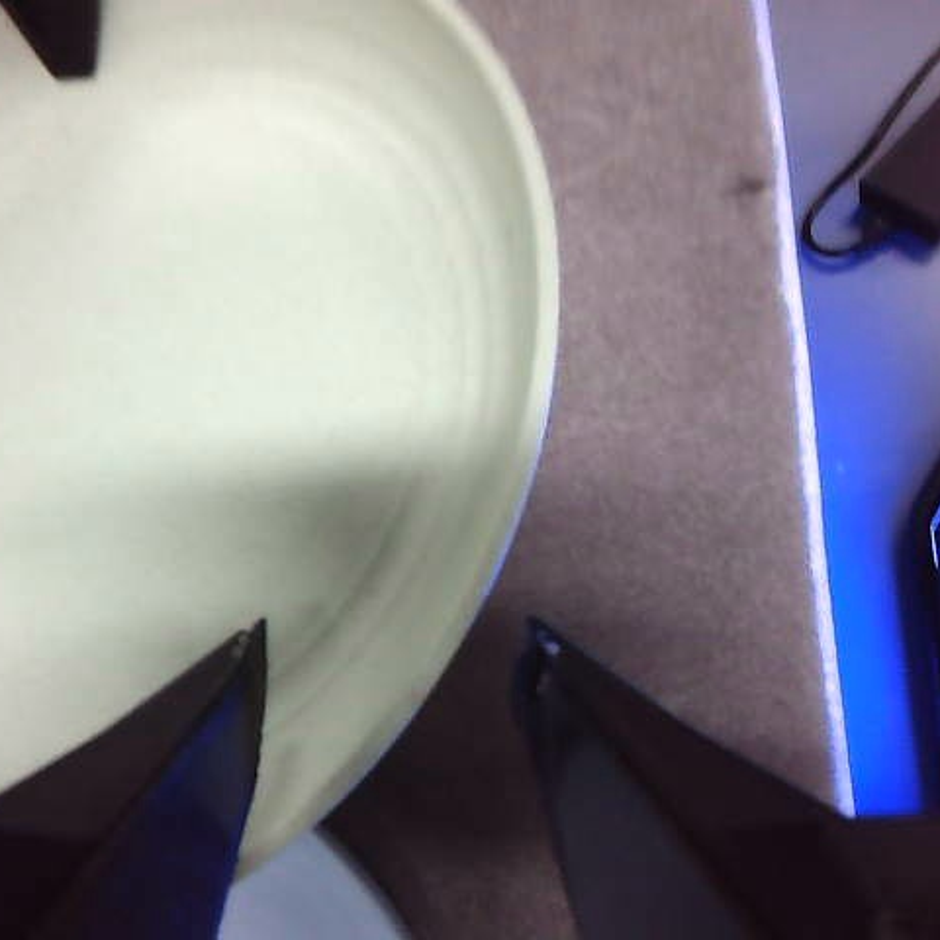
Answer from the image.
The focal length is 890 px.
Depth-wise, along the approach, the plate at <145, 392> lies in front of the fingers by 9.1 centimetres.
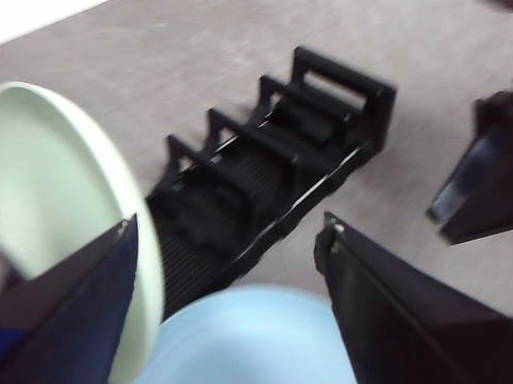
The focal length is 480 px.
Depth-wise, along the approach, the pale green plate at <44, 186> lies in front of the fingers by 20.1 centimetres.
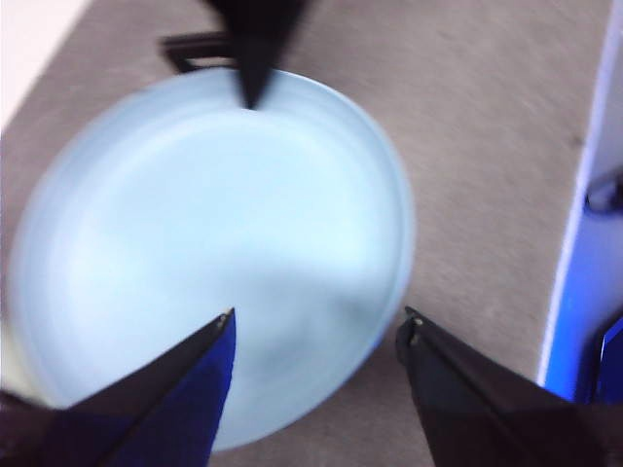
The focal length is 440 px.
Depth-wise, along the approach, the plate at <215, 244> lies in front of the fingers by 11.2 centimetres.
